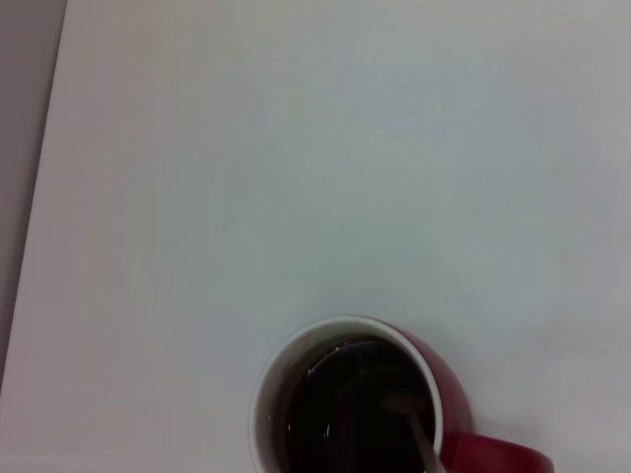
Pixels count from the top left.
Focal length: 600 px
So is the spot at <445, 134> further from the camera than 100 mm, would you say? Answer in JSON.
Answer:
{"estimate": true}
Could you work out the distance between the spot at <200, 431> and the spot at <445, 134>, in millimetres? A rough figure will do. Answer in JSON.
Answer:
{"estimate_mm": 220}
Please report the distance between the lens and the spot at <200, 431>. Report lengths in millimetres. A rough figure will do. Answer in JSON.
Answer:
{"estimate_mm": 337}
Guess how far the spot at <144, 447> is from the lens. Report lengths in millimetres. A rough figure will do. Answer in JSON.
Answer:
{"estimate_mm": 344}
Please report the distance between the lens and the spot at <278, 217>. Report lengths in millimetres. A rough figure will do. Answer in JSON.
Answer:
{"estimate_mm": 369}
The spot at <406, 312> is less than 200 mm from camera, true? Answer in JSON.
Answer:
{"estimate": false}
